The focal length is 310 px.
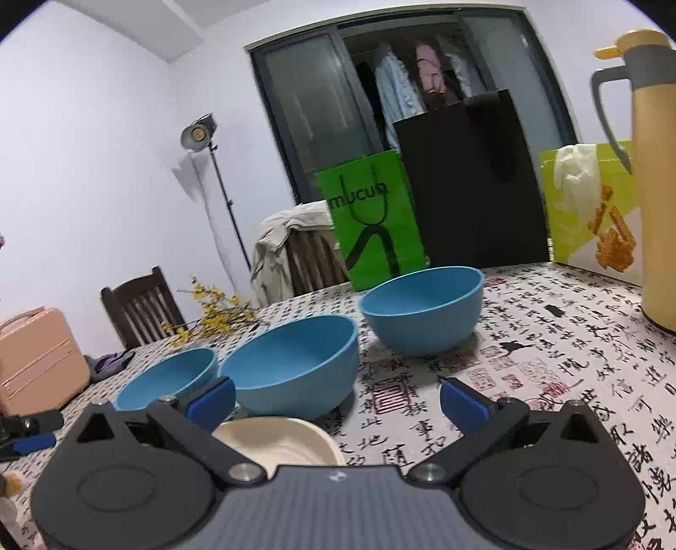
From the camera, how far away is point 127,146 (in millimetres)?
1210

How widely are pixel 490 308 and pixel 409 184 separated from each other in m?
0.319

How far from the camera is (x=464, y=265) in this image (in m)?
0.599

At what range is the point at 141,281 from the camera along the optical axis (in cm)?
117.3

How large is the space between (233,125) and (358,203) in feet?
5.700

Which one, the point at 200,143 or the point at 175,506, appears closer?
the point at 175,506

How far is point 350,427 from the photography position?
0.904 feet

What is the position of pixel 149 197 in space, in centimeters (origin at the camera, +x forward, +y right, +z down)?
(137.1, -99.8, -57.2)

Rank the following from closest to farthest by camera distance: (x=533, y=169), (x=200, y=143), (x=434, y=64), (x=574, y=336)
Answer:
(x=574, y=336), (x=533, y=169), (x=200, y=143), (x=434, y=64)

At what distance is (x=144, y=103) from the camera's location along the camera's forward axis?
4.439 ft

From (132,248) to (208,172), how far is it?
0.865 metres

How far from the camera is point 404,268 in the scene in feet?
2.144

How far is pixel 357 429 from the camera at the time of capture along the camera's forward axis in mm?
269

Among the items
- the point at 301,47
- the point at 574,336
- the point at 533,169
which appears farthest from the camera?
the point at 301,47

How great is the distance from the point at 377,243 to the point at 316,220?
758 mm

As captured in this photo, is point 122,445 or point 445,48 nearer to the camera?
point 122,445

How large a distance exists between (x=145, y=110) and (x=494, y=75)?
2.476 metres

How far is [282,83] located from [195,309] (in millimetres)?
1690

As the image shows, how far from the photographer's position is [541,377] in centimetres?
23.9

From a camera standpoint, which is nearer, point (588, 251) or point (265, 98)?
point (588, 251)

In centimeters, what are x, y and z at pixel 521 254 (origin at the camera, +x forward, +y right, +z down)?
(52.1, 34.8, -9.7)

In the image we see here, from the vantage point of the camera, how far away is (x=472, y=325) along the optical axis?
314mm

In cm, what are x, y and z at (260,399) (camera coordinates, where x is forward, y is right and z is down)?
(24.9, -6.5, 7.8)
